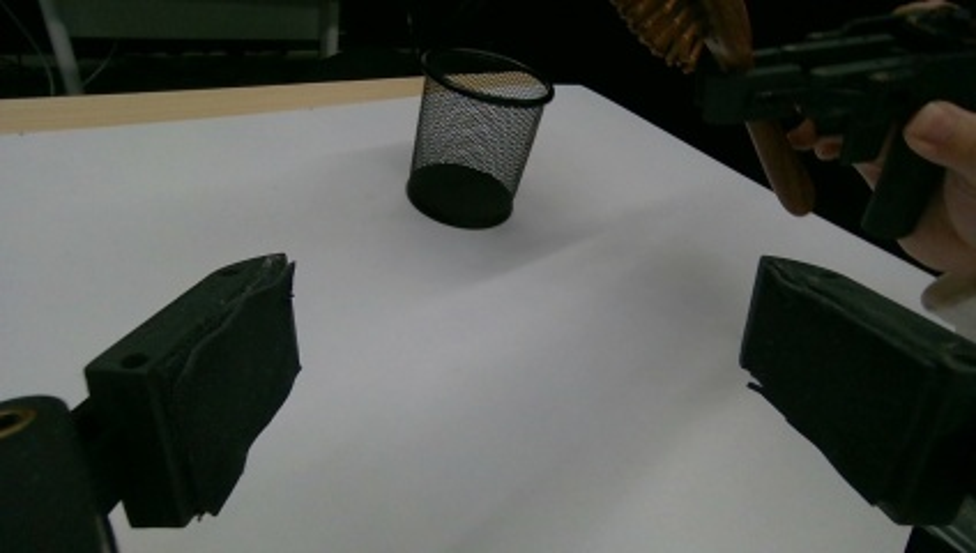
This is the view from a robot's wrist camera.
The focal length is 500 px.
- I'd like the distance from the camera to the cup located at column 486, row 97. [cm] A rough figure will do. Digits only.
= 30
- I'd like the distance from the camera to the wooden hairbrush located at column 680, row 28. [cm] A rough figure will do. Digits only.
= 21
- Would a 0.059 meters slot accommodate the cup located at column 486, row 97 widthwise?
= no
